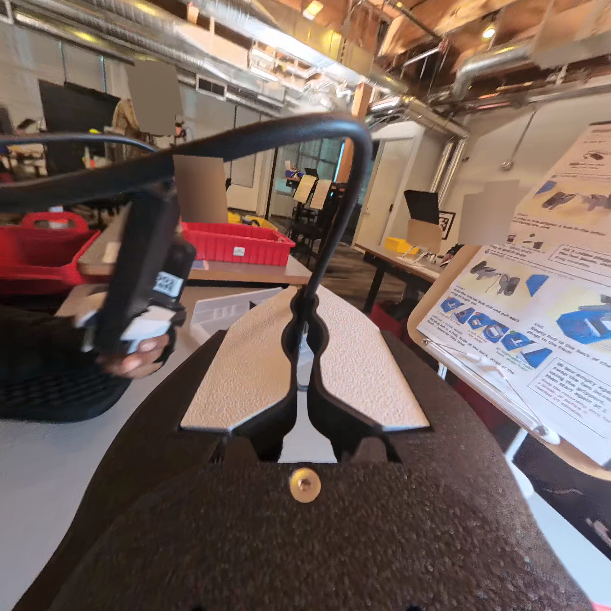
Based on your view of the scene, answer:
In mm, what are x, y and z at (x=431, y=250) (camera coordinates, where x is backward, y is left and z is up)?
(-2054, -1008, 442)

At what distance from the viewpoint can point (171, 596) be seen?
38mm

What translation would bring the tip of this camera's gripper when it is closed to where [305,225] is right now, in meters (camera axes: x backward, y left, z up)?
(-3.937, -0.008, 1.261)

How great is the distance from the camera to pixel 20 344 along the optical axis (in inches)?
13.93

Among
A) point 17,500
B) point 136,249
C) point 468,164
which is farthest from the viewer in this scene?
point 468,164

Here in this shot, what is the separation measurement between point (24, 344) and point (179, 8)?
598.9 cm

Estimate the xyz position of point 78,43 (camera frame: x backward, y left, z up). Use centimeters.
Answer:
(-436.9, 387.5, 447.2)

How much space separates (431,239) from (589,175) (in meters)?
1.749

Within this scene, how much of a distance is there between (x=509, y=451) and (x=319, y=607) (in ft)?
1.708

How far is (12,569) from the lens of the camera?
0.763 feet

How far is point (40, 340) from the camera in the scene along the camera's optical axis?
0.361 meters

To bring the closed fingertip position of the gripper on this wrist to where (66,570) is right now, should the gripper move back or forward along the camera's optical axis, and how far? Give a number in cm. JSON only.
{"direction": "back", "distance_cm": 10.2}

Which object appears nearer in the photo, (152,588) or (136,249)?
(152,588)

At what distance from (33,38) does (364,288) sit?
676.0cm

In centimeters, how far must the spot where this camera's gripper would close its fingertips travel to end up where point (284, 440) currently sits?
34.8

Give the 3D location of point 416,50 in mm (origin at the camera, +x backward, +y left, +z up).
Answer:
(-3504, -1520, 3482)

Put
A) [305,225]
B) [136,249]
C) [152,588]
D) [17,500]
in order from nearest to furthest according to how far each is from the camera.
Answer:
[152,588], [136,249], [17,500], [305,225]

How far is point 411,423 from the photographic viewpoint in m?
0.064

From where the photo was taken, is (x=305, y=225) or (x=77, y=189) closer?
(x=77, y=189)

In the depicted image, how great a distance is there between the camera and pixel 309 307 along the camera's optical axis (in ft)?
0.380

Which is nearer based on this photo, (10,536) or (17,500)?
(10,536)

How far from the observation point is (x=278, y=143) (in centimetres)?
6.8

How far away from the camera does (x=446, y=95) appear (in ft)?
12.028

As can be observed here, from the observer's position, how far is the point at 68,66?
4520 mm

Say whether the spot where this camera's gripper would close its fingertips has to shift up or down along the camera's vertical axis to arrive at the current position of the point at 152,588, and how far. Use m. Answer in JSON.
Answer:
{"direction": "down", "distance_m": 0.050}

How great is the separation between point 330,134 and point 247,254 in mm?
959

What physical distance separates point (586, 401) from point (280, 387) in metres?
0.424
